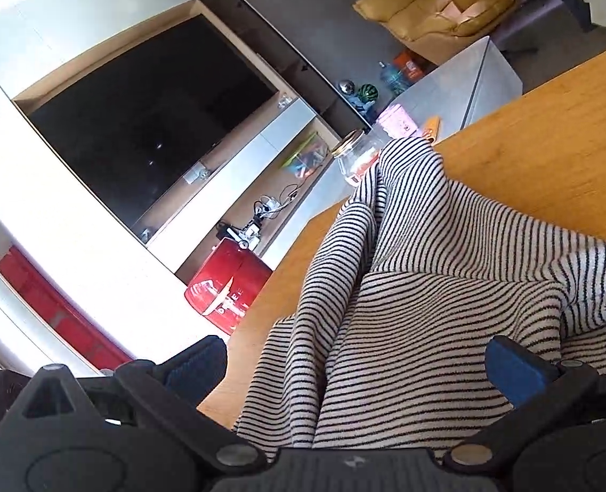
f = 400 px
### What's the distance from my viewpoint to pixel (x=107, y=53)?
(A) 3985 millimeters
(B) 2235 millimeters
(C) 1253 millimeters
(B) 2235 millimeters

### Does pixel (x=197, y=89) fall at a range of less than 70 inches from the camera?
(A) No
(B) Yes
(A) No

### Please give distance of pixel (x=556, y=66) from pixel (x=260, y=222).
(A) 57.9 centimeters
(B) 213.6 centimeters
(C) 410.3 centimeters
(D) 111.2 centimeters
(B) 213.6 centimeters

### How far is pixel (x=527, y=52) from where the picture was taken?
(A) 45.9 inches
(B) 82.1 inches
(B) 82.1 inches

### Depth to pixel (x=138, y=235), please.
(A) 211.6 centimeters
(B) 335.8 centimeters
(A) 211.6 centimeters

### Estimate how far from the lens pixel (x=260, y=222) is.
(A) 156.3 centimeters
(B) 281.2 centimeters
(B) 281.2 centimeters

